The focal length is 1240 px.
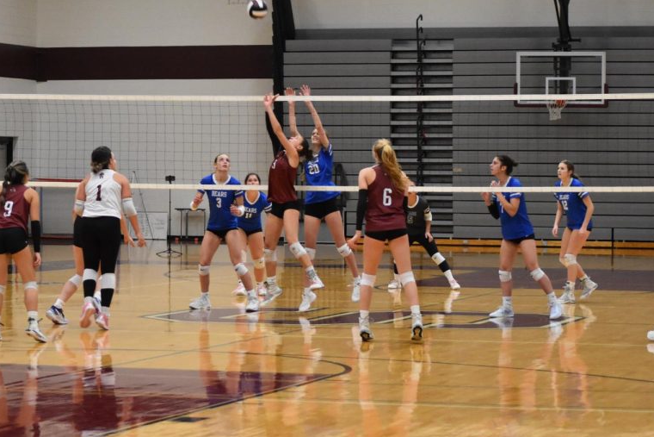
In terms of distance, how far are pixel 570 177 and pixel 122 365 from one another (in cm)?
697

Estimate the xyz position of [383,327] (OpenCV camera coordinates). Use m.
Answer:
(0.56, 1.08, 12.38)

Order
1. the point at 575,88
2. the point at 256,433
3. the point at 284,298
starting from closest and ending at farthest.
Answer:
the point at 256,433 → the point at 284,298 → the point at 575,88

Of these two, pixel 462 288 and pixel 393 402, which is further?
pixel 462 288

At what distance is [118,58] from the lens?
91.7 feet

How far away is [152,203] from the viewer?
27.1m

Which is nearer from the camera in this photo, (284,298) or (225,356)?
(225,356)

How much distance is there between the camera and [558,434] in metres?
7.14

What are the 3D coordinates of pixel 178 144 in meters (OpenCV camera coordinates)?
(-3.22, -1.61, 26.81)

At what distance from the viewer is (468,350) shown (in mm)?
10734

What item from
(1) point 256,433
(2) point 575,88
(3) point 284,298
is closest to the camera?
(1) point 256,433

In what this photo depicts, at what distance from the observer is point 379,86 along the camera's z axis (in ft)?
86.1

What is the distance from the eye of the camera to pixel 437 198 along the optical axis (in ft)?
86.7

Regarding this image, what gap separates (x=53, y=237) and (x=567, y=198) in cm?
1508

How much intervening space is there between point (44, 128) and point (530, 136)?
1074 cm

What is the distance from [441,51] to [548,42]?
87.1 inches

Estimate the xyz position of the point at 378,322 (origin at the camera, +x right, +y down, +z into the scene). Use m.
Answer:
(0.52, 1.06, 12.75)

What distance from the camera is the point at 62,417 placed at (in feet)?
24.5

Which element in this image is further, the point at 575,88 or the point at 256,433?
the point at 575,88

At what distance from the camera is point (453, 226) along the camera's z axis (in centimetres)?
2621

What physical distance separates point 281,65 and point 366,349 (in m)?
16.5

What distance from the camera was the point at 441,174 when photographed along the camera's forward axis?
26.0m

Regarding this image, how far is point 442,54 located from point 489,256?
5007 millimetres
